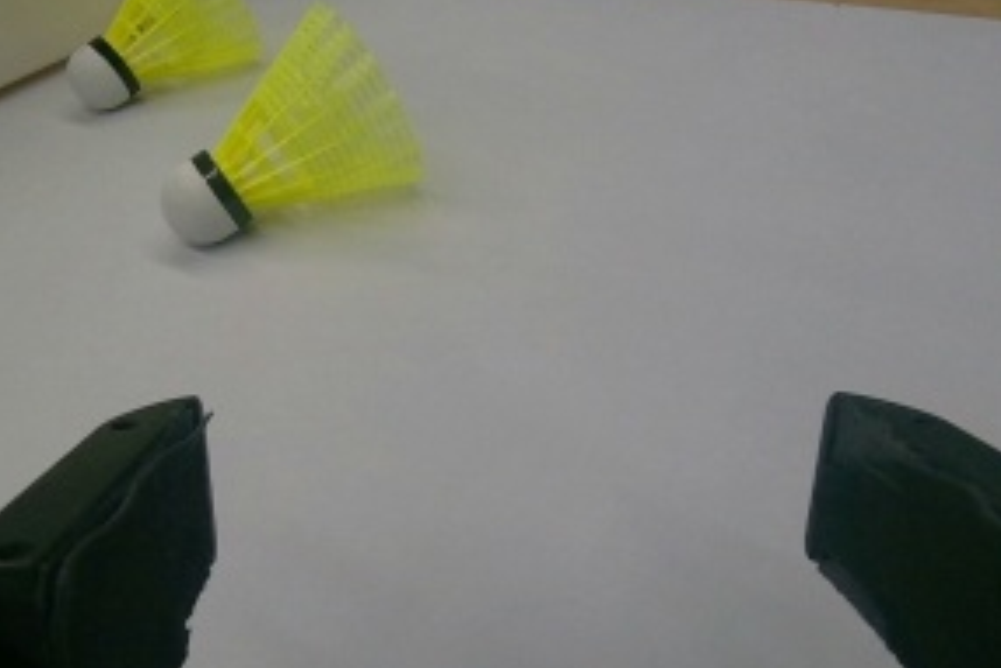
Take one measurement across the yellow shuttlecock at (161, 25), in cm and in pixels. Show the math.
Real size: about 7.5 cm
Edge pixels: (72, 56), (238, 0)
Size in pixels = sqrt((238 - 72)^2 + (56 - 0)^2) = 175 px
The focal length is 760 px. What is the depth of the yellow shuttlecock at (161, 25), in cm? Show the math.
Depth = focal length * real size / size in pixels = 760 * 7.5 / 175 = 32.6 cm
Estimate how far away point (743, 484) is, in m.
0.168
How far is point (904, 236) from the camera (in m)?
0.230
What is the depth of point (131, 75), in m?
0.326
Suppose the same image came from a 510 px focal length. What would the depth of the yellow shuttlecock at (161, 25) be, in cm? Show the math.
Depth = focal length * real size / size in pixels = 510 * 7.5 / 175 = 21.9 cm
